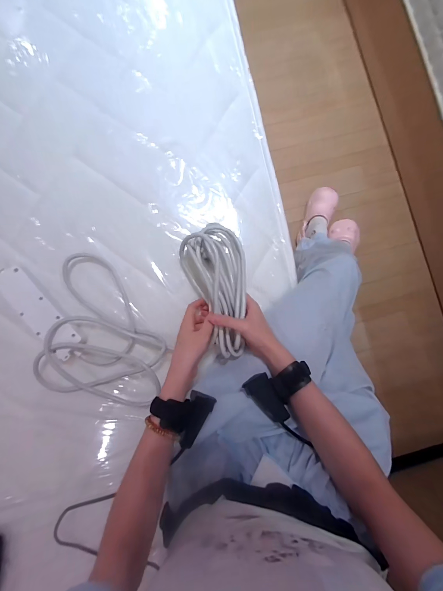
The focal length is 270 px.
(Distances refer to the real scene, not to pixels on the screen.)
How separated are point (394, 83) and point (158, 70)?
897mm

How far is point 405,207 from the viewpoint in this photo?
105.9 cm

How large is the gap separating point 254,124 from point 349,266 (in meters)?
0.341

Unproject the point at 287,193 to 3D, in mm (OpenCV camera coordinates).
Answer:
(258, -399, 1060)

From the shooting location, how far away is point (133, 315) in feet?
1.580

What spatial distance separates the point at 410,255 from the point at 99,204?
1.073m

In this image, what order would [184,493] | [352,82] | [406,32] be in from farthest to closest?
[352,82] > [406,32] > [184,493]

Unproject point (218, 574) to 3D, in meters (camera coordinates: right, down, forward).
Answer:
(-0.002, 0.222, 0.214)

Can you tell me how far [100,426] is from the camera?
512 mm

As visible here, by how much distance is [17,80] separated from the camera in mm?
530

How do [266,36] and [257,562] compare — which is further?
[266,36]

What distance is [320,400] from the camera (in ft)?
1.244

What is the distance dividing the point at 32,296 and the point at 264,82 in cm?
126.6

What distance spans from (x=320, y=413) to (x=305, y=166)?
115.9 centimetres

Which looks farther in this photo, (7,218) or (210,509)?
(7,218)

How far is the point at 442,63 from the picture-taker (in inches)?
30.88

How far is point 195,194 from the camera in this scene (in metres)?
0.513

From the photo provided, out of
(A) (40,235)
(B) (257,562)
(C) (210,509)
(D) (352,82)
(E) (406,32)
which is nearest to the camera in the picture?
(B) (257,562)

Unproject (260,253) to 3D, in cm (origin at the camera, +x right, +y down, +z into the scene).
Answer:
(7.5, -8.2, 52.1)

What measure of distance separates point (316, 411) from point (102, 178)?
542 mm

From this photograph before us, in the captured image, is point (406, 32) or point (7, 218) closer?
point (7, 218)

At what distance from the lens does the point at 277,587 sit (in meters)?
0.204

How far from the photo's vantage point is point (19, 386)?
0.475 meters
